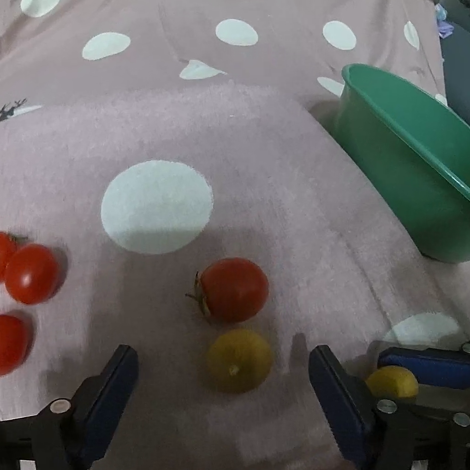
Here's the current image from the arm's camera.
[INFO] farther one between the pink polka-dot cloth located at (157, 129) and the large red tomato located at (234, 288): pink polka-dot cloth
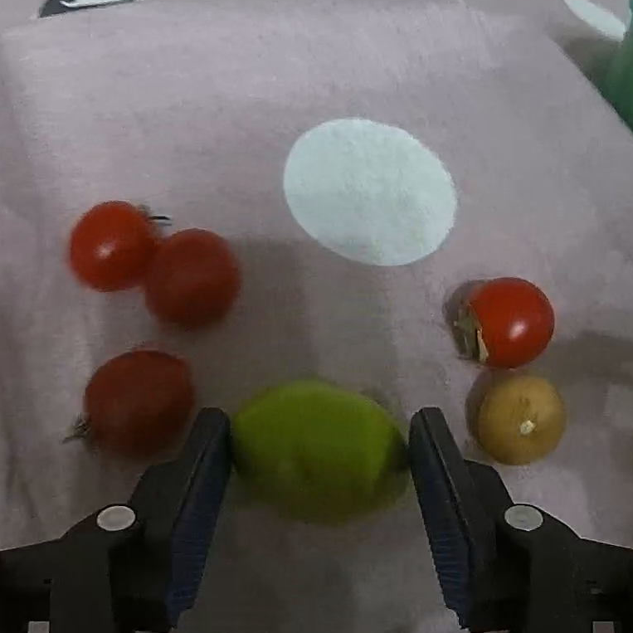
[INFO] farther one between the small brown fruit located at (521, 417) and the green fruit located at (319, 450): small brown fruit
